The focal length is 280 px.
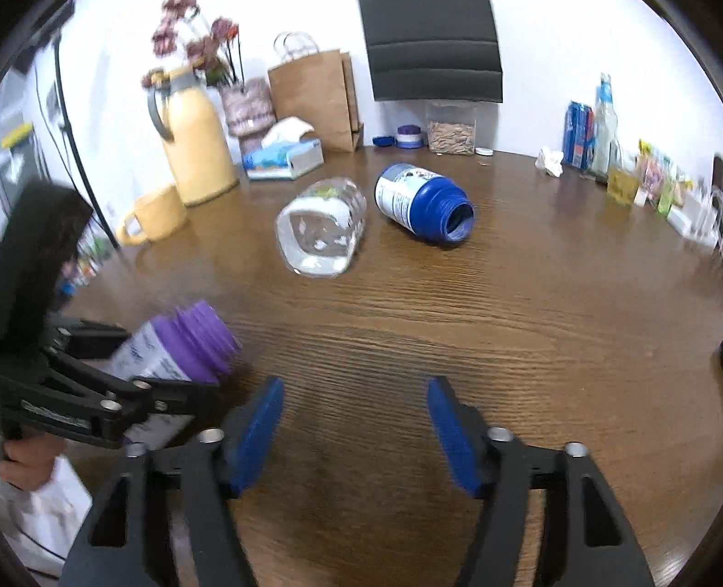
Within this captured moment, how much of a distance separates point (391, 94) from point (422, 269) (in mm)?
416

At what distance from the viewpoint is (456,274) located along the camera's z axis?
0.22 meters

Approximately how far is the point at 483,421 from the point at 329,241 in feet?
0.64

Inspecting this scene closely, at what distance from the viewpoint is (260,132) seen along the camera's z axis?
23.06 inches

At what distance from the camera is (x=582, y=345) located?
153 millimetres

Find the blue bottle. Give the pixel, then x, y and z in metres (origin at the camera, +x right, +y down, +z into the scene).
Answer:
(424,204), at (0.053, -0.076, 0.226)

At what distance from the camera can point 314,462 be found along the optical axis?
127 mm

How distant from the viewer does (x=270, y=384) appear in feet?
0.33

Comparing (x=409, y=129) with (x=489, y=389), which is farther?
(x=409, y=129)

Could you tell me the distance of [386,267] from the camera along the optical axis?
242 millimetres

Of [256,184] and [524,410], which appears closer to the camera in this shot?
[524,410]

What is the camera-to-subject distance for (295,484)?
0.12m

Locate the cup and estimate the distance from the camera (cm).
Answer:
(321, 224), 22.7 cm

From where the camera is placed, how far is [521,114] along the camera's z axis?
0.47 metres

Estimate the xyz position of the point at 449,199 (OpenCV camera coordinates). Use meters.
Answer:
(0.074, -0.079, 0.219)

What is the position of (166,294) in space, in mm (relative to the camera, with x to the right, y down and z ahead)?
(-218, -1, 261)

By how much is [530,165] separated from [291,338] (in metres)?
0.55

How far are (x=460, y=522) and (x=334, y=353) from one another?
0.420ft

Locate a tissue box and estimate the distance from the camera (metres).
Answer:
[291, 158], 0.455 metres

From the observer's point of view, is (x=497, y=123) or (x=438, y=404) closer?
(x=438, y=404)
